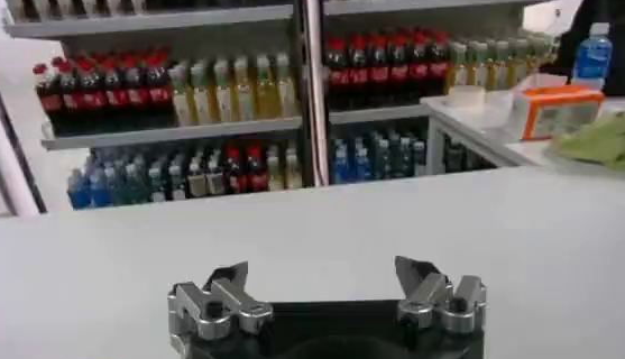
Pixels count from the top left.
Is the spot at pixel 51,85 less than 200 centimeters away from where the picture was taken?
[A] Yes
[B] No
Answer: A
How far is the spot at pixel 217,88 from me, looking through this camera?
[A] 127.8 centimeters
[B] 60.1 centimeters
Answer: A
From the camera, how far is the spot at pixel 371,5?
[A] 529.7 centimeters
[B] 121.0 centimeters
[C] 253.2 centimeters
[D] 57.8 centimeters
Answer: B
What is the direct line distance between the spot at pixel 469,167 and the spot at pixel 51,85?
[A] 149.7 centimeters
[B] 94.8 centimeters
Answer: A
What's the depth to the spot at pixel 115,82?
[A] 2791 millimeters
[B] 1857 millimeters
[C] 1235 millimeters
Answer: C
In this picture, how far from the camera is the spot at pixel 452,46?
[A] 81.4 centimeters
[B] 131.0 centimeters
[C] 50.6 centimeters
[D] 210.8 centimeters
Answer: B
